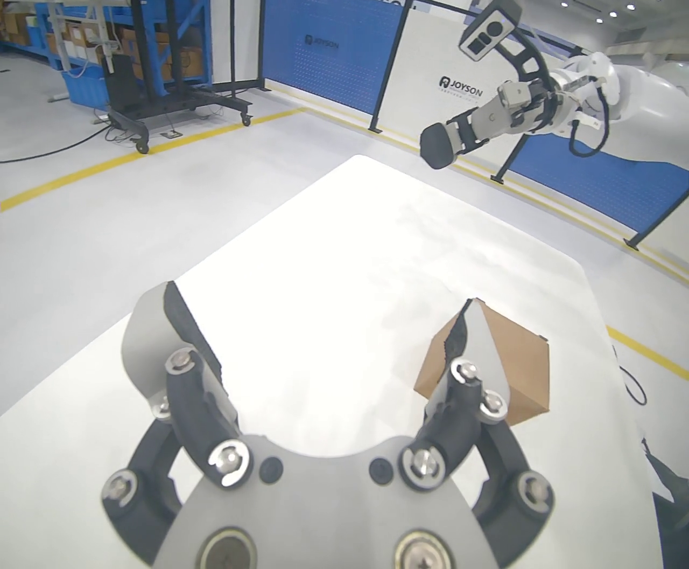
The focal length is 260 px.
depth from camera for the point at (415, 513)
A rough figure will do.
5cm.
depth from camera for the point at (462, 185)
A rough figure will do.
236cm.
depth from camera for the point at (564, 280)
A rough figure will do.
49cm.
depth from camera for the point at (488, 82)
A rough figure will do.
218cm.
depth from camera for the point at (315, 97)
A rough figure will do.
295cm.
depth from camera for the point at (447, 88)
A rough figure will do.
236cm.
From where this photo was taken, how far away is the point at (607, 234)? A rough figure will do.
241cm.
